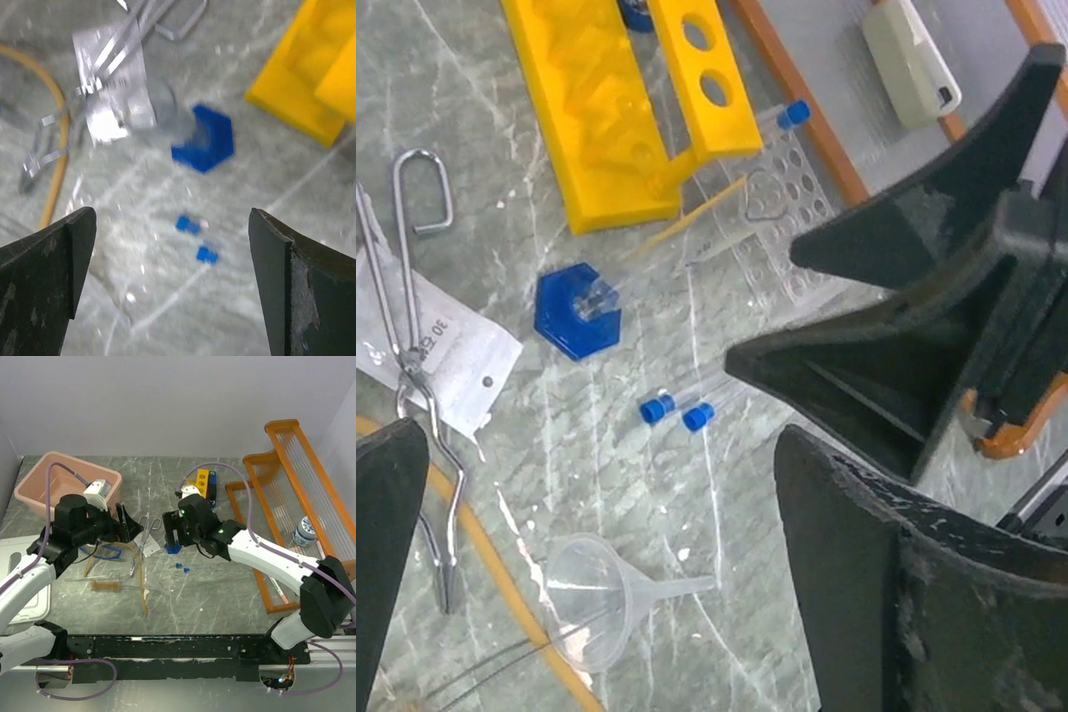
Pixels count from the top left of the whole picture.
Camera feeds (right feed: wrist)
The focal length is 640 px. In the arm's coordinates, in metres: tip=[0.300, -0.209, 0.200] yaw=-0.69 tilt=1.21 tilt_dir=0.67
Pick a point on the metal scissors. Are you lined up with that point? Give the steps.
Metal scissors: pixel (411, 361)
Where the gripper would land if lowered vertically: (424, 486)
Offset right in the picture: about -0.013 m
Offset up in the picture: about 0.061 m
Picture right, in the arm's axes = (cos(yaw), sin(yaw)) = (cos(-0.69), sin(-0.69)) = (0.771, -0.637)
Picture up, in the arm's axes = (-sin(yaw), cos(yaw)) = (0.637, 0.771)
Move = offset right * picture right + offset up * picture up = -0.013 * (0.771, -0.637) + 0.061 * (0.637, 0.771) = (0.029, 0.055) m
Target = tip + move = (0.300, -0.209) + (0.029, 0.055) = (0.329, -0.154) m
Length of the move = sqrt(0.029^2 + 0.055^2) = 0.062 m
Lined up (within 0.02 m)? 0.062 >= 0.02, so no
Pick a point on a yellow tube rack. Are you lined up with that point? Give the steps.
Yellow tube rack: pixel (620, 89)
Where the gripper would land if lowered vertically: (424, 486)
Offset right in the picture: about 0.089 m
Offset up in the picture: about 0.241 m
Picture right, in the arm's axes = (cos(yaw), sin(yaw)) = (cos(-0.69), sin(-0.69)) = (0.771, -0.637)
Picture up, in the arm's axes = (-sin(yaw), cos(yaw)) = (0.637, 0.771)
Move = offset right * picture right + offset up * picture up = 0.089 * (0.771, -0.637) + 0.241 * (0.637, 0.771) = (0.222, 0.129) m
Target = tip + move = (0.300, -0.209) + (0.222, 0.129) = (0.522, -0.080) m
Length of the move = sqrt(0.222^2 + 0.129^2) = 0.257 m
Lined up (within 0.02 m)? 0.257 >= 0.02, so no
